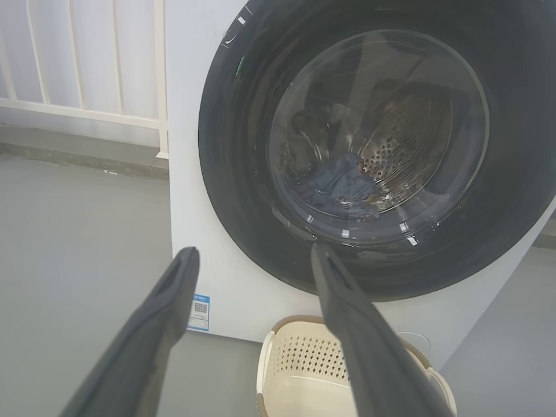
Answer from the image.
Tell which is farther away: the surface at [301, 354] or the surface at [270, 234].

the surface at [301, 354]

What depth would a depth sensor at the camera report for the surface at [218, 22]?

35.5 cm

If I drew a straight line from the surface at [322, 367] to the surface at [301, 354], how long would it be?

5.6 cm

